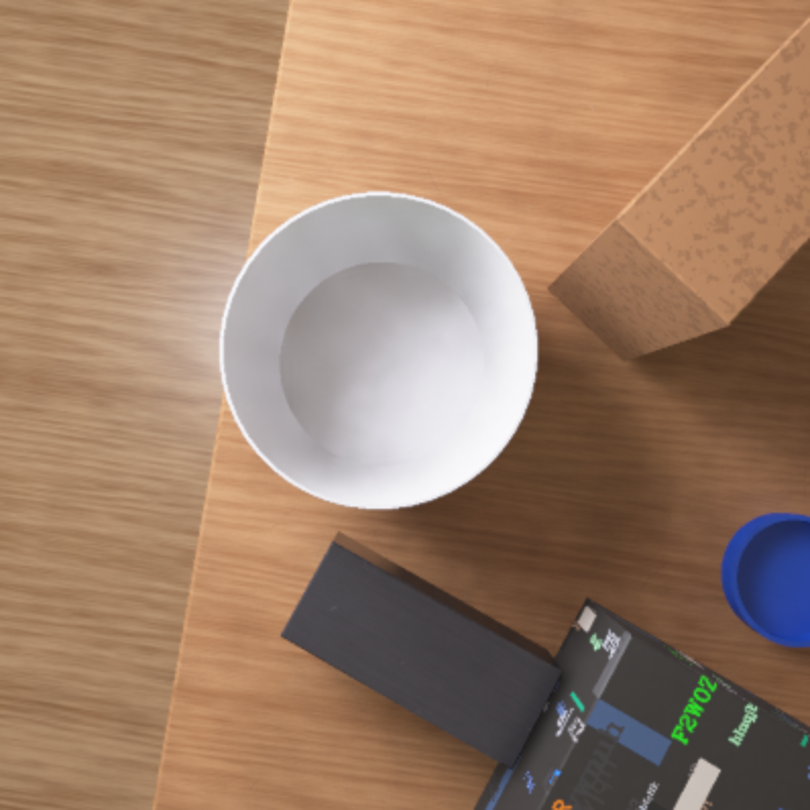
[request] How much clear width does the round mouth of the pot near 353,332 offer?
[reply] Roughly 11.7cm
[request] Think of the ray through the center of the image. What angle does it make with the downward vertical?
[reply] Roughly 2°
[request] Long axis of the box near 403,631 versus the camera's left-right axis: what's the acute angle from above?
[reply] Roughly 29°
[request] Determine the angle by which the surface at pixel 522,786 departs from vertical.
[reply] Roughly 0°
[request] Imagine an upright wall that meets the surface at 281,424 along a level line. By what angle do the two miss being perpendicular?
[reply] Roughly 75°
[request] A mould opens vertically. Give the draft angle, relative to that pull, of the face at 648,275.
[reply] Roughly 0°
